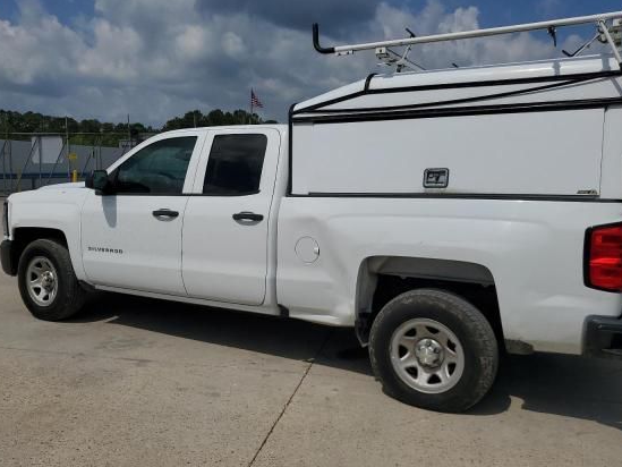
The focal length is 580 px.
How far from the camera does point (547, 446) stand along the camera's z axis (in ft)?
11.5

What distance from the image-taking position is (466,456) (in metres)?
3.36

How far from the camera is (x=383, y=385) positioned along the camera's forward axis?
13.5ft

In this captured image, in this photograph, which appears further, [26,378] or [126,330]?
[126,330]

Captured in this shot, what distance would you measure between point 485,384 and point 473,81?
196 centimetres

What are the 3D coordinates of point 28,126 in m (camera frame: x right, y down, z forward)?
(-26.06, -9.89, 53.67)

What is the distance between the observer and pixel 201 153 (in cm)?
503

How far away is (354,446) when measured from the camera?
3.47 metres

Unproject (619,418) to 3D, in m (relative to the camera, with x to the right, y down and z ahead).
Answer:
(2.08, 1.25, 3.93)

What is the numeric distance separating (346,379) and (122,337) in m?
2.28

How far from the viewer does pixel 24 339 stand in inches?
211

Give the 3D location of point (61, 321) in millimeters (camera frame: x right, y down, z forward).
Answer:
(-2550, 898, 5951)

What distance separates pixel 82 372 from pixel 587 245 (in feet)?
12.2

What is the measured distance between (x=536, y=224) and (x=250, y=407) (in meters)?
2.21

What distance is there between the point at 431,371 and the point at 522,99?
1871mm

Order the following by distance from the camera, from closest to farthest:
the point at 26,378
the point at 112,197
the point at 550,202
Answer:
1. the point at 550,202
2. the point at 26,378
3. the point at 112,197

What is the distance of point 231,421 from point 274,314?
1054mm

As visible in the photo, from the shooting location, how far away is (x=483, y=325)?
3714 mm

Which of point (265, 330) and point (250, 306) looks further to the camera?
point (265, 330)

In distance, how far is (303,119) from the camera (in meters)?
4.32

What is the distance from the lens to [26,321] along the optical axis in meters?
5.98

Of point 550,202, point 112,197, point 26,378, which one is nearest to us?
point 550,202

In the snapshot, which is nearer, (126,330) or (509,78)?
(509,78)
